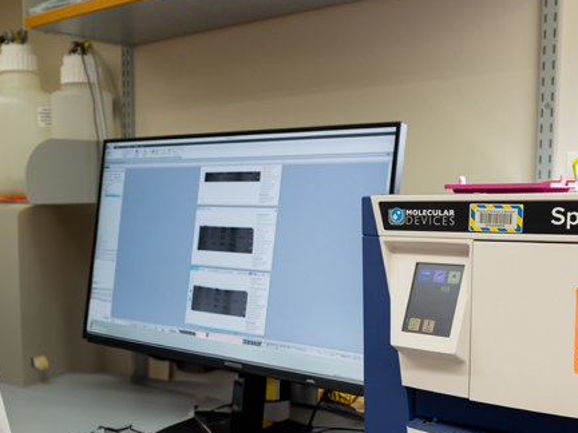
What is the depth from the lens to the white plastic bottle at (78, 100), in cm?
175.6
